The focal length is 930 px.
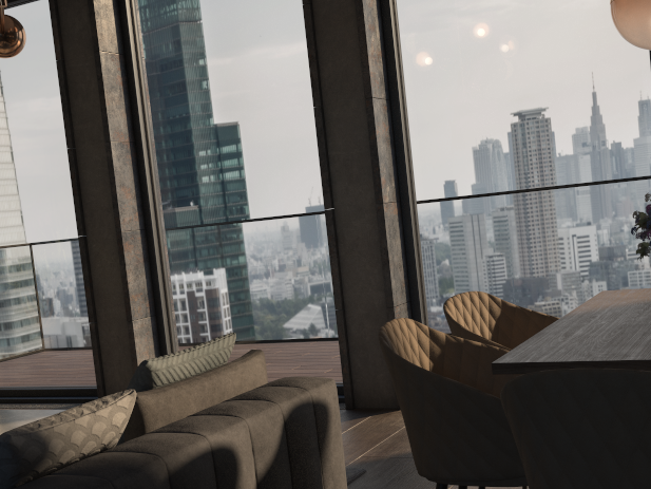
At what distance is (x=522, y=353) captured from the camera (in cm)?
241

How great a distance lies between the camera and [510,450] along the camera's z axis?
2.50 meters

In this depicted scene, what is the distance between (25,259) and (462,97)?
3.59 m

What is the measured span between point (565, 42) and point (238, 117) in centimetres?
212

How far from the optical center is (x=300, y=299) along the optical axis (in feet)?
19.6

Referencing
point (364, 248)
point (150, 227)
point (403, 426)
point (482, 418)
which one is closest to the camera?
point (482, 418)

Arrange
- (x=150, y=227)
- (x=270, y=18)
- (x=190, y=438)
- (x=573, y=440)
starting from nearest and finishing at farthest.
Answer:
(x=573, y=440) < (x=190, y=438) < (x=270, y=18) < (x=150, y=227)

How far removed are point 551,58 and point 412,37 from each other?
0.84 m

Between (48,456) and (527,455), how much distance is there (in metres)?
1.21

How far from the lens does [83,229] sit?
6.39 meters

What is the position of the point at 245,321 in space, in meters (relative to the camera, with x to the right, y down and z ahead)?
(-0.53, 0.51, 6.19)

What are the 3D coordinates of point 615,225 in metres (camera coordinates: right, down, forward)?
(1.57, -0.10, 5.07)

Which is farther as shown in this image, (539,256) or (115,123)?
(115,123)

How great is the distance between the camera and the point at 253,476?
9.36 feet

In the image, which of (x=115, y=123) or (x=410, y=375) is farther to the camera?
(x=115, y=123)

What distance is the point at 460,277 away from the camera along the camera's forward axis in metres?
5.49

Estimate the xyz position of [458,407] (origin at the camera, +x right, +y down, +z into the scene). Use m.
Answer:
(0.36, 0.44, 2.52)

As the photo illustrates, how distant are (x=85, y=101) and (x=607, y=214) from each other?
3.47m

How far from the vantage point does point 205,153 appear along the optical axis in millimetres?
6229

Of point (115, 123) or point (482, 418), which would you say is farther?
point (115, 123)

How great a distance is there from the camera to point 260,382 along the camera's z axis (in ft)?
11.3

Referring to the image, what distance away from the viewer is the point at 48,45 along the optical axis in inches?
266

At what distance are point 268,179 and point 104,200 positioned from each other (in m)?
1.16
